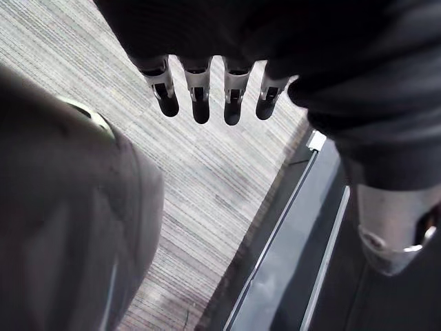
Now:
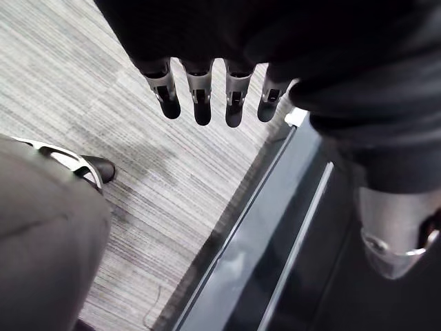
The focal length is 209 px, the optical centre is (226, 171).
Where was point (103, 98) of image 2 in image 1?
[138, 121]
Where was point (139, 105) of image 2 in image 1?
[170, 129]
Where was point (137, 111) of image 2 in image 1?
[168, 134]
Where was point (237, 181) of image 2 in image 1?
[258, 201]
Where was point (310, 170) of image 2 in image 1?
[331, 191]
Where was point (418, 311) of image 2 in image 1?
out of view
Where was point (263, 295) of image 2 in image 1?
[296, 317]
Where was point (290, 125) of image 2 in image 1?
[311, 149]
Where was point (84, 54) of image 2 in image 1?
[122, 80]
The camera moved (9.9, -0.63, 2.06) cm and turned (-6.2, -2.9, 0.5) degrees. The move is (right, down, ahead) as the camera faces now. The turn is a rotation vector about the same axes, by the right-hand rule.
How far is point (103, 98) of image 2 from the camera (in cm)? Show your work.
In image 1: (138, 121)
Lens distortion: small
With the camera's turn undone = (138, 121) rotated by (6.2, 2.9, -0.5) degrees = (147, 98)
Shift in x = 147 - 103 = 44 px
Pixels from centre = 147 - 226 = -79 px
Depth = (focal length × move right - pixels from centre × move ahead) / shift = (209 × 9.9 - (-79) × 2.06) / 44 = (2069.1 - (-162.74)) / 44 = 2231.84 / 44 = 50.7 cm
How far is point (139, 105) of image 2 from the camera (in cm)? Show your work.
In image 1: (170, 129)
Lens distortion: small
With the camera's turn undone = (170, 129) rotated by (6.2, 2.9, -0.5) degrees = (179, 106)
Shift in x = 179 - 139 = 40 px
Pixels from centre = 179 - 226 = -47 px
Depth = (focal length × move right - pixels from centre × move ahead) / shift = (209 × 9.9 - (-47) × 2.06) / 40 = (2069.1 - (-96.82)) / 40 = 2165.92 / 40 = 54.1 cm
